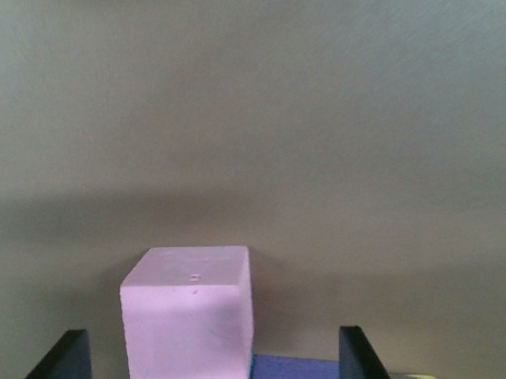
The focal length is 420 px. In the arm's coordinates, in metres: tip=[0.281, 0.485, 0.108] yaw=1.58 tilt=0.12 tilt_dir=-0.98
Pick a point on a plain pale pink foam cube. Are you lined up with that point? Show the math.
Plain pale pink foam cube: at (184, 296)
Where the gripper would land: (235, 266)
Error right in the image ≈ -0.025 m
Error up in the image ≈ -0.011 m
Image right, in the arm's axes = (cos(yaw), sin(yaw)) = (cos(1.58), sin(1.58)) = (-0.009, 1.000)
Image up, in the arm's axes = (-sin(yaw), cos(yaw)) = (-1.000, -0.009)
Move = error right * image right + error up * image up = -0.025 * (-0.009, 1.000) + (-0.011) * (-1.000, -0.009) = (0.011, -0.025) m
New position = tip + move = (0.281, 0.485) + (0.011, -0.025) = (0.292, 0.460) m
Distance to move = sqrt(0.011^2 + (-0.025)^2) = 0.027 m
Lined up (within 0.02 m)? 0.027 >= 0.02, so no
